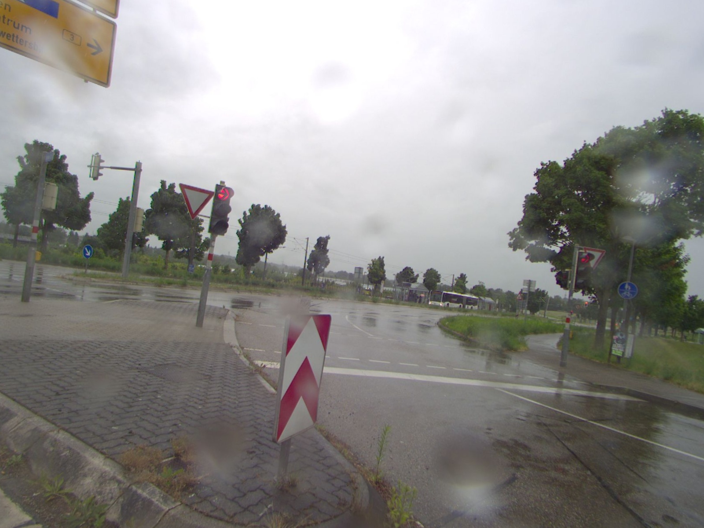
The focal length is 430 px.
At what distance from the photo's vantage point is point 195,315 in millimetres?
12031

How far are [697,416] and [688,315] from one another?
86.5m

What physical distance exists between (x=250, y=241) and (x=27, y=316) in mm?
42608

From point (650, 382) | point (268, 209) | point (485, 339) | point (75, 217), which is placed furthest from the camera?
point (268, 209)

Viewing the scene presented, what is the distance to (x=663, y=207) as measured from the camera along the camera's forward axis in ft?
56.3

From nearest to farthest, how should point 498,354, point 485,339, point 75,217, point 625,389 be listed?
point 625,389, point 498,354, point 485,339, point 75,217

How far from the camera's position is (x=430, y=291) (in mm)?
78972

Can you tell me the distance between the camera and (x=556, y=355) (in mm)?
17095

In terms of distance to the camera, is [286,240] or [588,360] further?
[286,240]

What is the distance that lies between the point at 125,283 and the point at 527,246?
18.9 m

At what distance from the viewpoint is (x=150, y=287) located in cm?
2010

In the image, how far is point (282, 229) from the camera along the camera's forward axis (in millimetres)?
50644

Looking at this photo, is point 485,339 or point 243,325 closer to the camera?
point 243,325

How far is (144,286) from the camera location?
65.4 ft

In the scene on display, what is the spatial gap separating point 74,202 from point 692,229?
4381 cm

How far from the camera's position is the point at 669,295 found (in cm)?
3180

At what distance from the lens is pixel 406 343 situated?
1350 centimetres

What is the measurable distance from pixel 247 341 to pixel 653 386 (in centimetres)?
1046

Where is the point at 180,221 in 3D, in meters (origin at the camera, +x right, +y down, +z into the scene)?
(-16.97, -4.02, 42.19)

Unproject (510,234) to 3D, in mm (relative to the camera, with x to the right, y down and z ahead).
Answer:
(7785, -1381, 21930)

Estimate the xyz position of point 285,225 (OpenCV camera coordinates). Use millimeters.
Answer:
(-7858, -4365, 50773)

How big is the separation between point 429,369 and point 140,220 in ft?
55.6

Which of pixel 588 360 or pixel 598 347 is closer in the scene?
pixel 588 360
